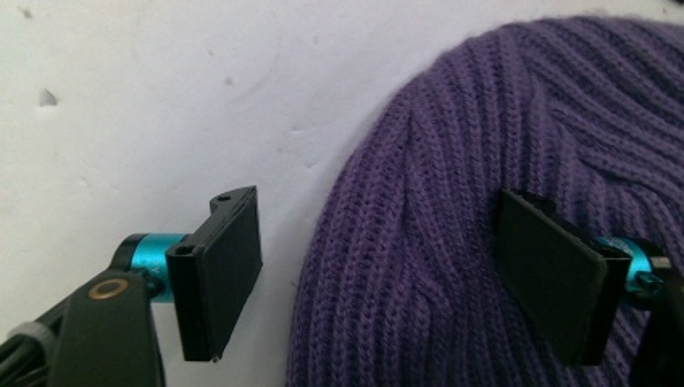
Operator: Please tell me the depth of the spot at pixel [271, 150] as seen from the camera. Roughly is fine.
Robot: ~0.11 m.
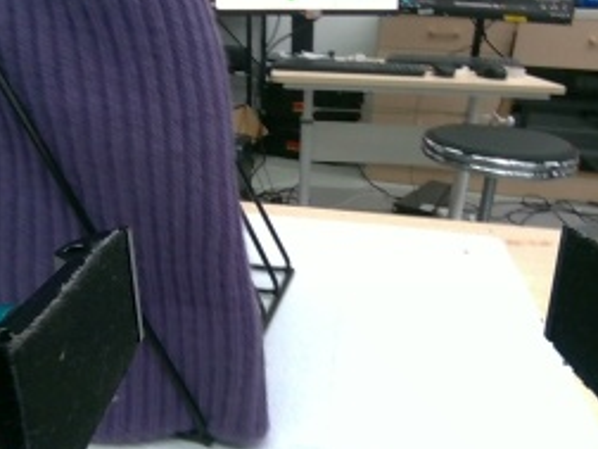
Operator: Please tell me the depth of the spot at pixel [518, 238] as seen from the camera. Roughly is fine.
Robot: ~0.48 m.
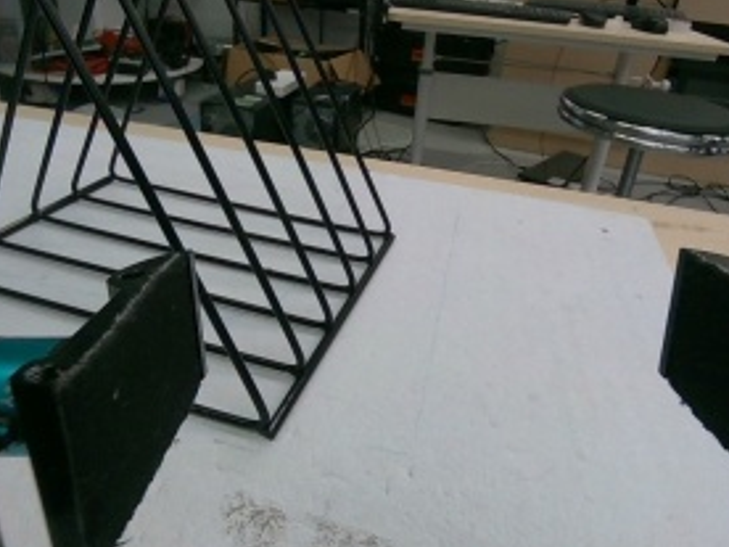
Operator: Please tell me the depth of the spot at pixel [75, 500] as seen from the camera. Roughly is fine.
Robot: ~0.06 m.
